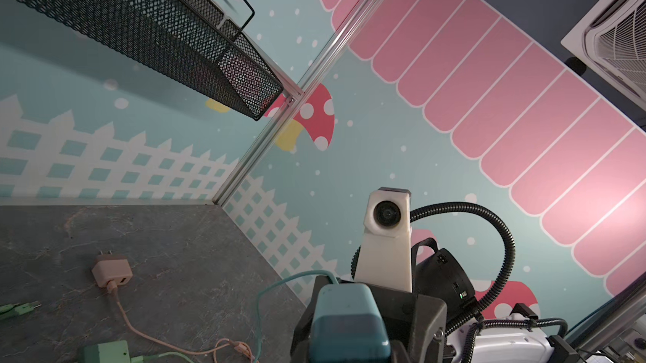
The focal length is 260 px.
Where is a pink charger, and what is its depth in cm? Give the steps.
Location: (111, 271)
Edges: (105, 254), (117, 286)
Size in the image = sqrt((117 - 105)^2 + (286 - 254)^2) = 34 px
Real size: about 5.6 cm
Depth = focal length * real size / size in the image = 260 * 5.6 / 34 = 42.8 cm
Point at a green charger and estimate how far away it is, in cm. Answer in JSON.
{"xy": [103, 362], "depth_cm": 32.8}
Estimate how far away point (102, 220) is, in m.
0.497
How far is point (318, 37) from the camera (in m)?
0.725
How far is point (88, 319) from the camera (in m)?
0.370
